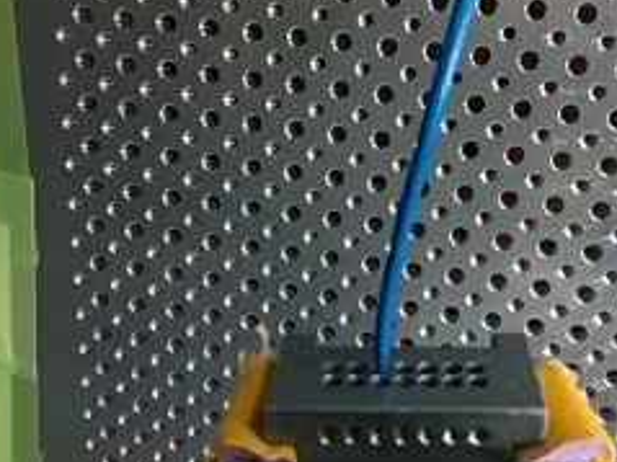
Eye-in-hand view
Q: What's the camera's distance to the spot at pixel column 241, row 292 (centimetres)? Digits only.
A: 39.2
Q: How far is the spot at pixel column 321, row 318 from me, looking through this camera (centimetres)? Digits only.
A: 38.4
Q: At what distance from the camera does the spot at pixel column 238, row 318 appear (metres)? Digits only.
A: 0.397
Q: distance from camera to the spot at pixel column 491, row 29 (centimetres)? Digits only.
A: 32.1
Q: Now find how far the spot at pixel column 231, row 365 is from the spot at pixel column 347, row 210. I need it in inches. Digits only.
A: 4.2
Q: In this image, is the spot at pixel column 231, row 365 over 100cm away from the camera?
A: no
